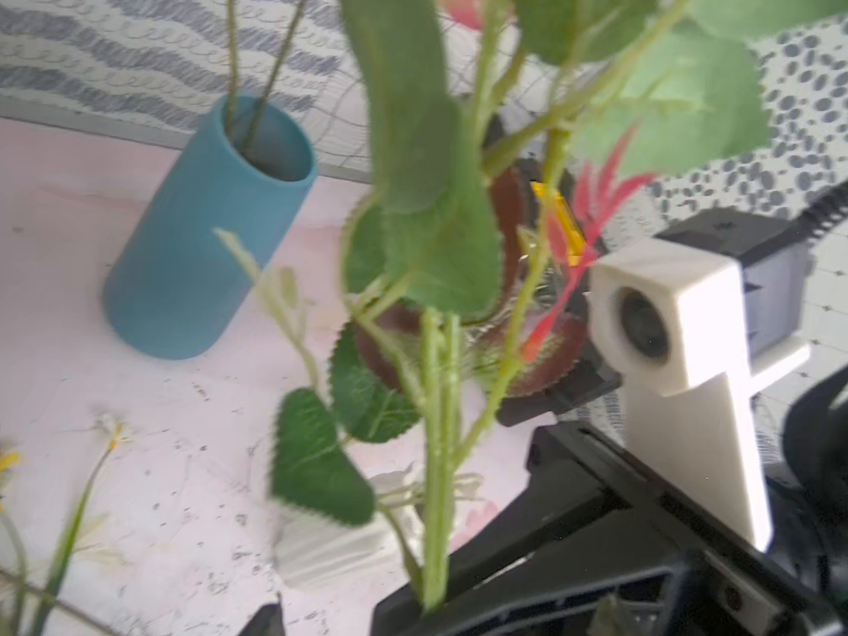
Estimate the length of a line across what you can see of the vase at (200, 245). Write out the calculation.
Actual span ≈ 21.2 cm
Edge pixels: (136, 347), (284, 112)
Span in pixels = √((284 − 136)² + (347 − 112)²) = 278 px
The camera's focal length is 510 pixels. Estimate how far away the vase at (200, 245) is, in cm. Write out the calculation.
Distance from the camera = focal length × actual span ÷ span in pixels = 510 × 21.2 ÷ 278 = 38.9 cm
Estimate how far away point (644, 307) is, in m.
0.134
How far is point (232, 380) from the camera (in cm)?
47.4
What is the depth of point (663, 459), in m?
0.171
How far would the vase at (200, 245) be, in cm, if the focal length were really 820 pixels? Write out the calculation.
Distance from the camera = focal length × actual span ÷ span in pixels = 820 × 21.2 ÷ 278 = 62.5 cm
